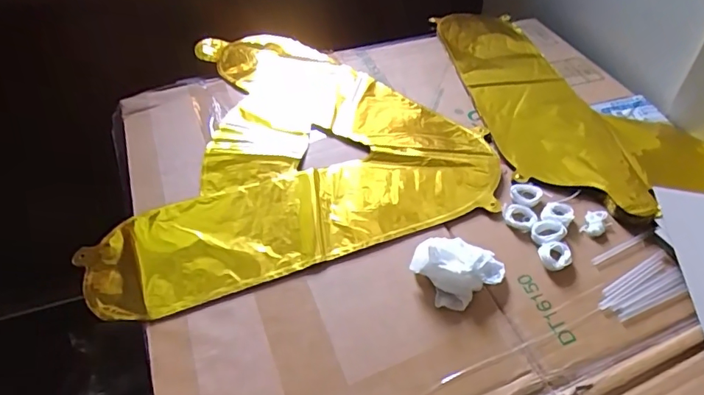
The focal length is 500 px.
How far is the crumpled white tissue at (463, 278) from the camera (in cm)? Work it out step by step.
Opposite edges: (435, 307), (498, 260)
True size ≈ 6.1 cm
Size in pixels = √((498 − 435)² + (307 − 260)²) = 79 px
Depth = focal length × true size / size in pixels = 500 × 6.1 / 79 = 38.6 cm
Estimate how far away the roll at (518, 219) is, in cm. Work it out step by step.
Opposite edges: (505, 208), (535, 223)
True size ≈ 3.1 cm
Size in pixels = √((535 − 505)² + (223 − 208)²) = 34 px
Depth = focal length × true size / size in pixels = 500 × 3.1 / 34 = 45.6 cm
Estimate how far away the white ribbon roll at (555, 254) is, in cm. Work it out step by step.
Opposite edges: (538, 256), (572, 256)
True size ≈ 2.8 cm
Size in pixels = 572 − 538 = 34 px
Depth = focal length × true size / size in pixels = 500 × 2.8 / 34 = 41.2 cm
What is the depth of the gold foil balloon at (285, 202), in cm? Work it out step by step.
Opposite edges: (74, 262), (483, 132)
True size ≈ 44.8 cm
Size in pixels = √((483 − 74)² + (262 − 132)²) = 429 px
Depth = focal length × true size / size in pixels = 500 × 44.8 / 429 = 52.2 cm
